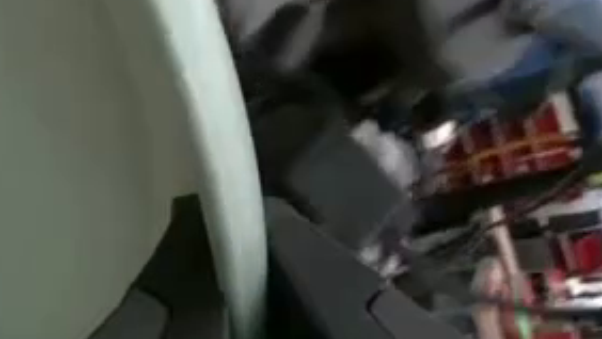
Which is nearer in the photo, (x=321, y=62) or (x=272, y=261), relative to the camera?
(x=272, y=261)

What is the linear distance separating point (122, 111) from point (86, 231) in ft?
0.101

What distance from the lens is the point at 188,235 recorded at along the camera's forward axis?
0.088m

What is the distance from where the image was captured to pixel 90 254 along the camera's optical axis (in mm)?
135

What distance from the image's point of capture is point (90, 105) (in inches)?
4.74

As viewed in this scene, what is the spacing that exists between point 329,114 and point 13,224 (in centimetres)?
16.7

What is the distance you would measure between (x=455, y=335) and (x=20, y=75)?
9.6 centimetres

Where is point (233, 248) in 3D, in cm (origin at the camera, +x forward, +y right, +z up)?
(7.8, -0.8, -0.9)

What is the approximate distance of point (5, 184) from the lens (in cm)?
14.3

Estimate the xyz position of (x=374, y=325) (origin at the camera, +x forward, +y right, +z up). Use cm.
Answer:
(7.0, 0.7, -1.5)

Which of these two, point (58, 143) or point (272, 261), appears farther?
point (58, 143)

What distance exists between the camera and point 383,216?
0.882ft

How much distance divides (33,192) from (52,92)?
0.026 m

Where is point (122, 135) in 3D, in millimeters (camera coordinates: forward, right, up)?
(118, -31, 6)

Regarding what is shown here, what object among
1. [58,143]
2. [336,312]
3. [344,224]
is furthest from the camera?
[344,224]

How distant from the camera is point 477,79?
29.1 centimetres

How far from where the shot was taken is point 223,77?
0.077 meters

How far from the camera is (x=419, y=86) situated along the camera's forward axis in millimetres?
294

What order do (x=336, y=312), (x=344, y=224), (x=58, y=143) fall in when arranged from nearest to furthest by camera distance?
(x=336, y=312) → (x=58, y=143) → (x=344, y=224)

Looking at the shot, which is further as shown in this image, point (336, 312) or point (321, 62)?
point (321, 62)

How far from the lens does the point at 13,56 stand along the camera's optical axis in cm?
12.6

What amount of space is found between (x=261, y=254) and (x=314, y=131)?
0.653ft

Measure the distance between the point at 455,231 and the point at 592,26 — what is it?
1.846 feet
